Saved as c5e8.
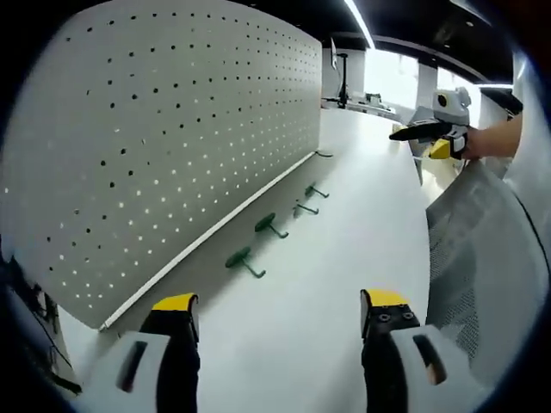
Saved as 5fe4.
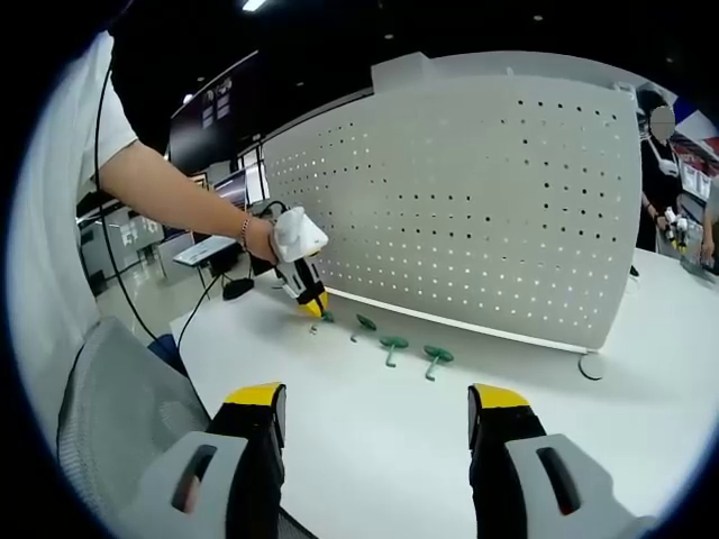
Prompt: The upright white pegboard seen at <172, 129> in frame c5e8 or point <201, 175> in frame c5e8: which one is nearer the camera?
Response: The upright white pegboard seen at <172, 129> in frame c5e8.

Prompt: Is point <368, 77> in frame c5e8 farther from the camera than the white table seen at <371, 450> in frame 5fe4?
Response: Yes.

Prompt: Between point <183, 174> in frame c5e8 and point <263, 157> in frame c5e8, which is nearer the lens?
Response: Point <183, 174> in frame c5e8.

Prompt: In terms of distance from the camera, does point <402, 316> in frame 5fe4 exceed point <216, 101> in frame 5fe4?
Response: No.

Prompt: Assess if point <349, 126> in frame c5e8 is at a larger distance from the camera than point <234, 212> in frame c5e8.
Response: Yes.

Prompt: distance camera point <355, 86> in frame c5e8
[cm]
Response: Roughly 395.0 cm.

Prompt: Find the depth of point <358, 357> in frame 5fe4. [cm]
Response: Roughly 33.2 cm.

